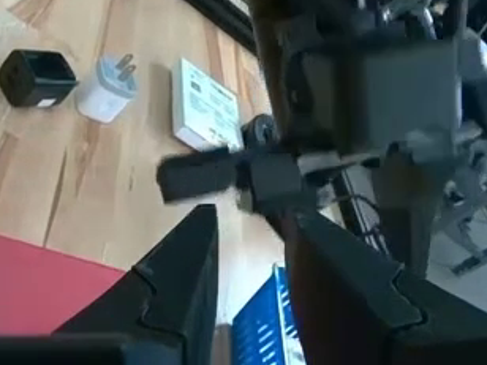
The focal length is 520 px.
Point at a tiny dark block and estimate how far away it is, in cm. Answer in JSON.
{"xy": [38, 76], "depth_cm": 34.2}
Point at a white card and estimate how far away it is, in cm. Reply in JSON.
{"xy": [207, 108], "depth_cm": 51.3}
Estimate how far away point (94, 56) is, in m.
0.463
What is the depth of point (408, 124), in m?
0.189
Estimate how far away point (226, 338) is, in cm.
35.5
